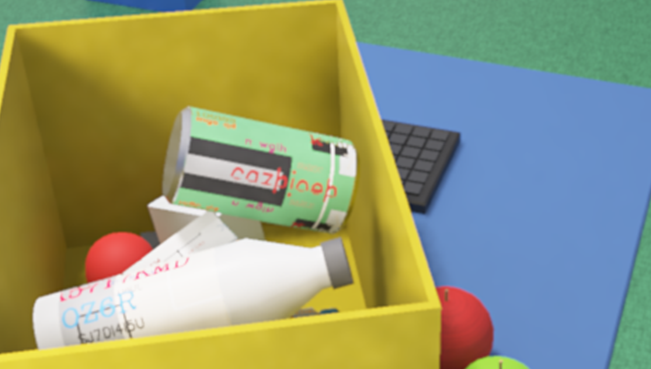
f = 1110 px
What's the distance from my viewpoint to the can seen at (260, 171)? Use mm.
The z-distance from the camera to the can seen at (260, 171) is 727 mm.
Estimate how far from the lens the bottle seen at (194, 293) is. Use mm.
The bottle seen at (194, 293) is at a depth of 658 mm.
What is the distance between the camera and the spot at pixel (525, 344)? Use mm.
The spot at pixel (525, 344) lies at roughly 880 mm from the camera.
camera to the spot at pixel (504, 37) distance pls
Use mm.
The photo places the spot at pixel (504, 37) at a depth of 2868 mm.
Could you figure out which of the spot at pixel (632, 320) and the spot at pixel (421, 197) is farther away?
Between the spot at pixel (421, 197) and the spot at pixel (632, 320), the one that lies farther from the camera is the spot at pixel (632, 320).
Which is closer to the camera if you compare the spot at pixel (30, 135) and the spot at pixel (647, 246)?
Of the spot at pixel (647, 246) and the spot at pixel (30, 135), the one nearer the lens is the spot at pixel (30, 135).
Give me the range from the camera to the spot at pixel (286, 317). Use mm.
The estimated depth of the spot at pixel (286, 317) from the camera is 676 mm.
